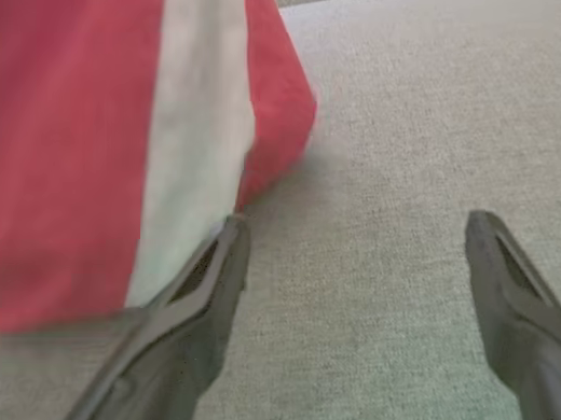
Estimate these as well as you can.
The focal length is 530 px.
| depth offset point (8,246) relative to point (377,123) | -0.08 metres |
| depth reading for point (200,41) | 0.17 metres |
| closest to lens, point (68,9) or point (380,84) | Point (68,9) |
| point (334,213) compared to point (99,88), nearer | Point (99,88) |
